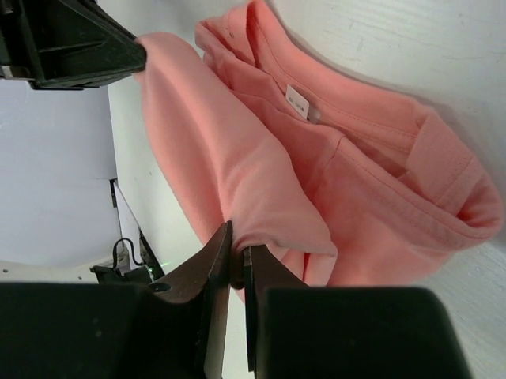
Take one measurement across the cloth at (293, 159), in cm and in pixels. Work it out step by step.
Real span ≈ 21.6 cm
Endpoints: (146, 66), (447, 257)
Apparent span = √((447 - 146)² + (257 - 66)²) = 356 px
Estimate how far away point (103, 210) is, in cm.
88.9
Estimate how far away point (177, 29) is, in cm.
33.4
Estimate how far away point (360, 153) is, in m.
0.167
